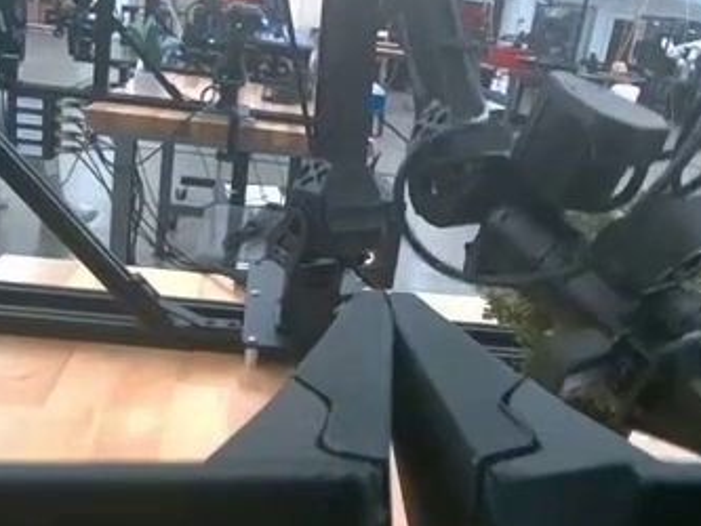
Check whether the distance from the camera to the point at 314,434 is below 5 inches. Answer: yes
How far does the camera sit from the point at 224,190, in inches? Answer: roughly 131.6 inches
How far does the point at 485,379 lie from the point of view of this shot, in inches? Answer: roughly 3.0 inches
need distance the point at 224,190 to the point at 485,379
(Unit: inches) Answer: roughly 132.0 inches
